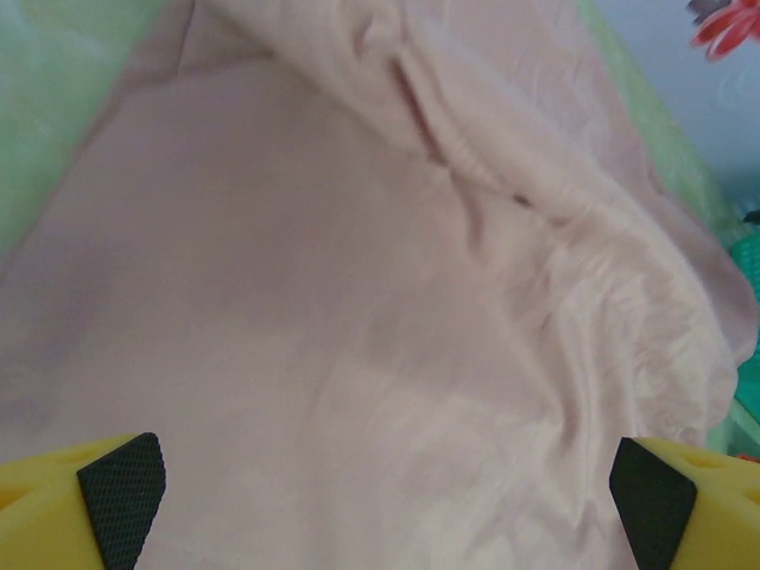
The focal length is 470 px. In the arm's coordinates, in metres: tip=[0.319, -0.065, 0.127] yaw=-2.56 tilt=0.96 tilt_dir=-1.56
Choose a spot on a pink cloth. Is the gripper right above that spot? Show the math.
Pink cloth: pixel (368, 258)
Spot straight below the gripper: (212, 415)
Error right in the picture ~ 0.070 m
Error up in the picture ~ 0.077 m
Picture right, in the arm's axes = (cos(yaw), sin(yaw)) = (cos(-2.56), sin(-2.56)) = (-0.836, -0.549)
Picture up, in the arm's axes = (-sin(yaw), cos(yaw)) = (0.549, -0.836)
Move = error right * picture right + error up * picture up = 0.070 * (-0.836, -0.549) + 0.077 * (0.549, -0.836) = (-0.016, -0.103) m
New position = tip + move = (0.319, -0.065) + (-0.016, -0.103) = (0.303, -0.168) m
Length of the move = sqrt((-0.016)**2 + (-0.103)**2) = 0.104 m
Lined up (within 0.02 m)? 0.104 >= 0.02, so no
